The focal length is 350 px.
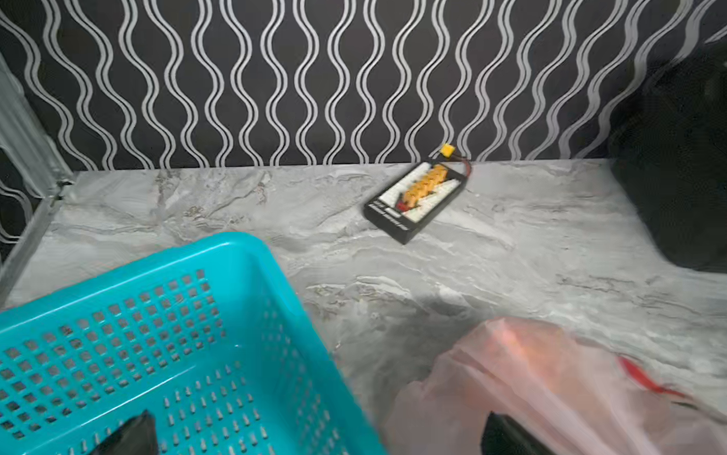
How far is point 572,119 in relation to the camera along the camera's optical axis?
56.3 cm

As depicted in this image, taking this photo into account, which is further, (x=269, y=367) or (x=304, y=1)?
(x=304, y=1)

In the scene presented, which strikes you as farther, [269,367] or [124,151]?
[124,151]

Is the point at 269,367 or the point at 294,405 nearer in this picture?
the point at 294,405

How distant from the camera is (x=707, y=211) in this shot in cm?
41.3

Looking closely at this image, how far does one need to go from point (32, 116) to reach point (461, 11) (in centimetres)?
54.8

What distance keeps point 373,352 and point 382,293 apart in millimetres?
65

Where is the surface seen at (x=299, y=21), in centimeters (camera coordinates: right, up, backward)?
(-7.8, 22.5, -40.9)

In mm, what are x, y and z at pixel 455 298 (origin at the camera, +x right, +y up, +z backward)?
(95, -71, -382)

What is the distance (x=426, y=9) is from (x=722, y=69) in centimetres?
31.6

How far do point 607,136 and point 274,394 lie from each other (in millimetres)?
605

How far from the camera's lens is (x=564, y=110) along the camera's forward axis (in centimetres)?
55.0

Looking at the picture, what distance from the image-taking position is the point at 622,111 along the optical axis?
0.57 meters

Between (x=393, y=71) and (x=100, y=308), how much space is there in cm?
40.9

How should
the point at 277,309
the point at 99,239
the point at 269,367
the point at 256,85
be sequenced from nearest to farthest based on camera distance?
the point at 277,309, the point at 269,367, the point at 99,239, the point at 256,85

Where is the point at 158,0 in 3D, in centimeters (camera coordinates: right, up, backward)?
(-22.7, 23.4, -36.7)

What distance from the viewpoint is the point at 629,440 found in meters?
0.19

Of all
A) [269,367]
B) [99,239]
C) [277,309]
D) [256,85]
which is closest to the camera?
[277,309]

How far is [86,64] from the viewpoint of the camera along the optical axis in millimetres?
386

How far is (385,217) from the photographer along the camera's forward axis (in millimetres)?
427

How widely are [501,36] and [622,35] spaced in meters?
0.16

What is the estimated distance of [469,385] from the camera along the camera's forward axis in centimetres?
23.1

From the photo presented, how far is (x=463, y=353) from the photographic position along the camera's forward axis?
0.25 metres
